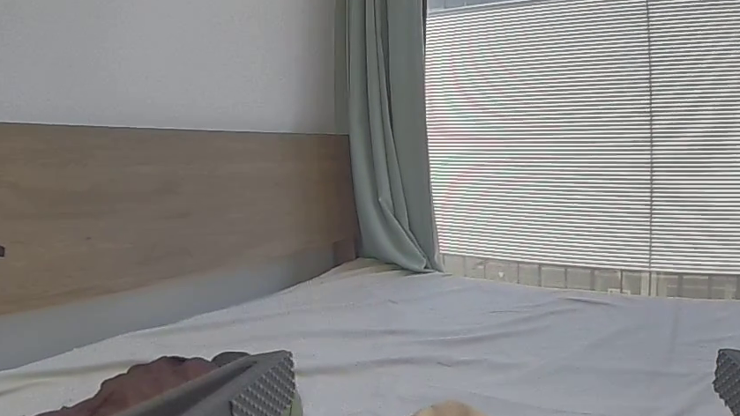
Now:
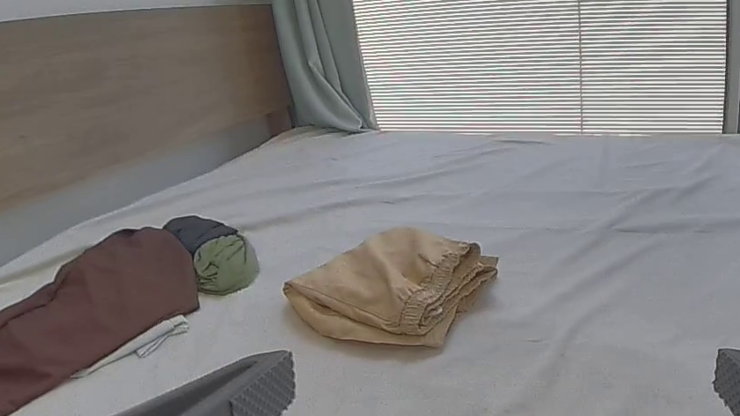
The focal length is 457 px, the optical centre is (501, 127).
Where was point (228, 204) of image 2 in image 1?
[281, 339]
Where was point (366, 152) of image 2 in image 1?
[427, 298]
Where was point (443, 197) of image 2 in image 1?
[502, 359]
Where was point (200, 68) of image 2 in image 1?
[271, 191]
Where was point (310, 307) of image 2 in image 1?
out of view
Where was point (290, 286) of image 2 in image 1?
out of view
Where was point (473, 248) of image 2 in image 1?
out of view
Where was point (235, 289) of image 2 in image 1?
out of view
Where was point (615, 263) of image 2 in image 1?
out of view
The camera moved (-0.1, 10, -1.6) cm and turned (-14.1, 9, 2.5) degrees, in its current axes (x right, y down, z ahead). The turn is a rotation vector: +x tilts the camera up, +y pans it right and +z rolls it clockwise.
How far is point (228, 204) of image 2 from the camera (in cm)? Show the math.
Match in image 1: (281, 339)
Lens distortion: too large to triangulate
Depth: about 94.5 cm
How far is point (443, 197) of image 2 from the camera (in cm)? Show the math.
Match in image 1: (502, 359)
Lens distortion: too large to triangulate
Depth: about 98.1 cm
